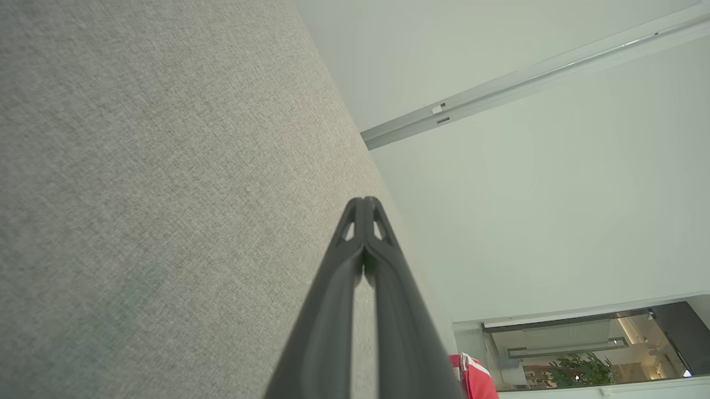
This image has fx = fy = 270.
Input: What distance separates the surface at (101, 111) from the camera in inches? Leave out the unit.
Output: 4.8
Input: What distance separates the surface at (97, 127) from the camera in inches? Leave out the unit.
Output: 4.7
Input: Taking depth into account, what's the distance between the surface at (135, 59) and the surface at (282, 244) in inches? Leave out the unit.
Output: 5.7
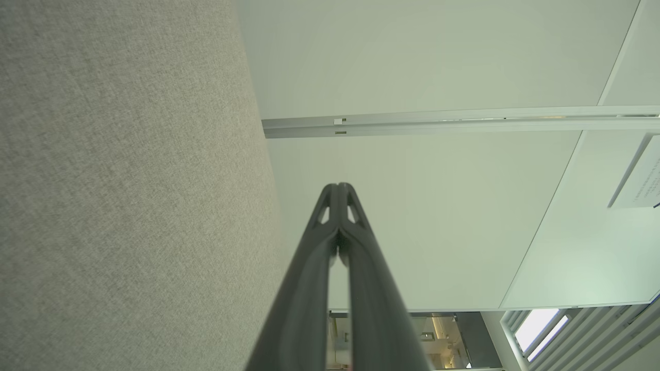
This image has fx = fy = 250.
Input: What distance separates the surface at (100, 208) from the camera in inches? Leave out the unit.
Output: 5.6
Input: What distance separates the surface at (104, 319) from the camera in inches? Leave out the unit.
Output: 5.6
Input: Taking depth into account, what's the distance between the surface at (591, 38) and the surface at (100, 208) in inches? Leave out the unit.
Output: 38.9
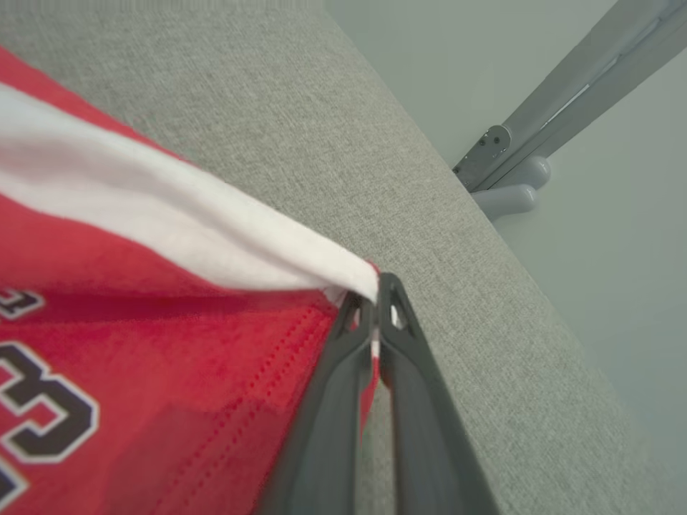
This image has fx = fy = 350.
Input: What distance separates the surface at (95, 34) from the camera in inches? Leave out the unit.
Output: 5.9
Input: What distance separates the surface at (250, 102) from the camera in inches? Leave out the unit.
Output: 6.7
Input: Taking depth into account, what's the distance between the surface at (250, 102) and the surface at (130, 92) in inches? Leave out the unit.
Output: 1.9
